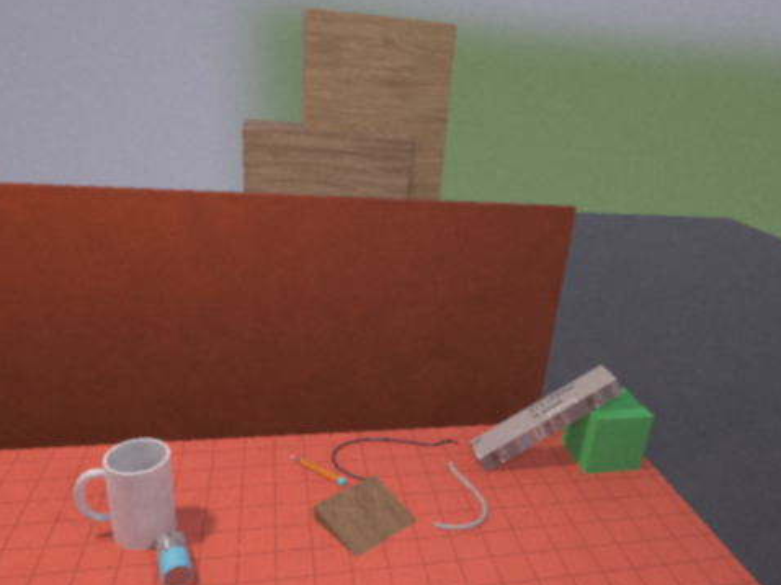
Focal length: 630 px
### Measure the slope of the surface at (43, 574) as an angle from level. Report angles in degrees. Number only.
0

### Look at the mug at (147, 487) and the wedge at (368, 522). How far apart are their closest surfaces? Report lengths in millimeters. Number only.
174

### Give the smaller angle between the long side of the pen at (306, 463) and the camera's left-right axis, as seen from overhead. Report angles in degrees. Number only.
36

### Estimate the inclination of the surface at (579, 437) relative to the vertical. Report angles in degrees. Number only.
0

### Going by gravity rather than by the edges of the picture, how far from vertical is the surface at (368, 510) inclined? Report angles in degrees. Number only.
75

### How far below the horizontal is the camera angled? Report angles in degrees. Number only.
21

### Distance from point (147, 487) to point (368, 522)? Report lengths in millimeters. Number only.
278

